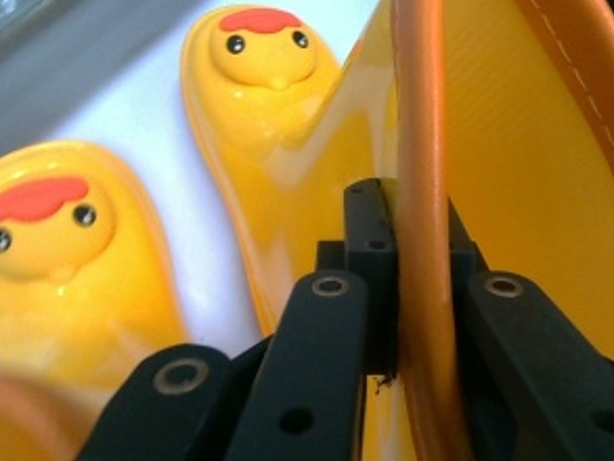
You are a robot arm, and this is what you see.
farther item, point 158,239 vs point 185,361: Point 158,239
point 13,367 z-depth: 201 mm
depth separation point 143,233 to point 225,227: 45 mm
